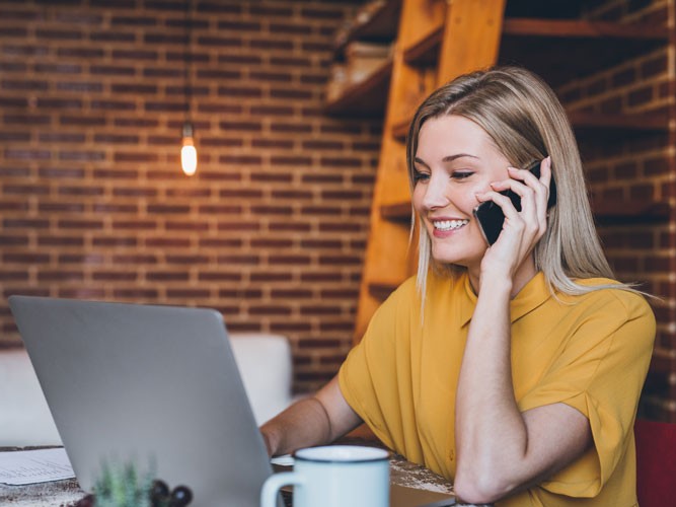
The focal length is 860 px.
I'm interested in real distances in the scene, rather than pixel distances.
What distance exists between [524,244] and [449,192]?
0.17 metres

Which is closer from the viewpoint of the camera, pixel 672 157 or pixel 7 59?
pixel 672 157

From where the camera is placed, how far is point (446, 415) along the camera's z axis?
1.51 meters

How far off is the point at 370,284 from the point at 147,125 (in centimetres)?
188

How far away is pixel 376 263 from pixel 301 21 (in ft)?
6.44

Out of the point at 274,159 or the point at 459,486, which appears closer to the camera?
the point at 459,486

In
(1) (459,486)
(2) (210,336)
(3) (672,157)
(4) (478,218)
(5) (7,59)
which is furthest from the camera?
(5) (7,59)

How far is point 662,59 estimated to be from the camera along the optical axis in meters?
2.71

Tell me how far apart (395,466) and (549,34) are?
1.55 m

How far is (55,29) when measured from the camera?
4.13 metres

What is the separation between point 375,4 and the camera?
3.65 m

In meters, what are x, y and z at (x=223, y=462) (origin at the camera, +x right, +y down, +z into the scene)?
(-0.13, 0.24, 1.00)

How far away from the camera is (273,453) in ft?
4.70

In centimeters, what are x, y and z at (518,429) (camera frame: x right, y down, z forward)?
(25, 25, 121)

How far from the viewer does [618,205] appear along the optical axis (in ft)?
8.70

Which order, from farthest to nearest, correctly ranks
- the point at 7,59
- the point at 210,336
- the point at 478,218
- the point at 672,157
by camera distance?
the point at 7,59 → the point at 672,157 → the point at 478,218 → the point at 210,336

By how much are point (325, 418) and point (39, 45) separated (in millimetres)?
3124

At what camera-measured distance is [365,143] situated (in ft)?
14.3

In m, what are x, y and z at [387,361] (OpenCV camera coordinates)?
(0.10, 0.21, 1.71)

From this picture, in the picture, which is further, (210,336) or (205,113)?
(205,113)

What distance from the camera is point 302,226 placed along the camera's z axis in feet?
14.1

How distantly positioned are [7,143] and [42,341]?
3.24 meters

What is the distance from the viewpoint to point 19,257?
13.6ft
